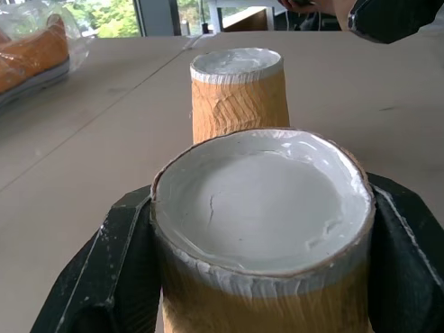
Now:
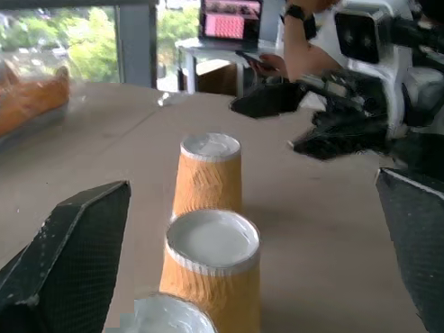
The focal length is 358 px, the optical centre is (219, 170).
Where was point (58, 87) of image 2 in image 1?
[52, 40]
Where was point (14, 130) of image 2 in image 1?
[2, 96]
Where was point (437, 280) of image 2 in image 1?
on the gripper
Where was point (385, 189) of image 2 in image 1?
on the gripper
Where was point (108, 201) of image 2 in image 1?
on the gripper
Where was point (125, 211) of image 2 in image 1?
on the gripper
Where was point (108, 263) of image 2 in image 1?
on the gripper
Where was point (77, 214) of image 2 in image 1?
on the gripper
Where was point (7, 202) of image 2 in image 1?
out of view
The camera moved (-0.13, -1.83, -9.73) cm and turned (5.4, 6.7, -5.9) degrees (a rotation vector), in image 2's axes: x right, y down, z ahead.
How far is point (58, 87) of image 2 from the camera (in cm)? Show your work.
Match in image 1: (52, 40)
Lens distortion: small
Without the rotation = (52, 40) rotated by (-5.4, -6.7, 5.9) degrees = (18, 51)
Parallax in x = 18 - 58 = -40 px
Pixels from centre = 18 - 219 = -201 px
Depth = (focal length * move right - pixels from centre * move ahead) / parallax = (358 * (-0.13) - (-201) * (-9.73)) / (-40) = (-46.54 - 1955.73) / (-40) = -2002.27 / (-40) = 50.1 cm
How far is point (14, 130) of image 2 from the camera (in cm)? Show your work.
Match in image 1: (2, 96)
Lens distortion: small
Without the rotation = (2, 96) rotated by (-5.4, -6.7, 5.9) degrees = (-47, 101)
Parallax in x = -47 - 14 = -61 px
Pixels from centre = -47 - 219 = -266 px
Depth = (focal length * move right - pixels from centre * move ahead) / parallax = (358 * (-0.13) - (-266) * (-9.73)) / (-61) = (-46.54 - 2588.18) / (-61) = -2634.72 / (-61) = 43.2 cm
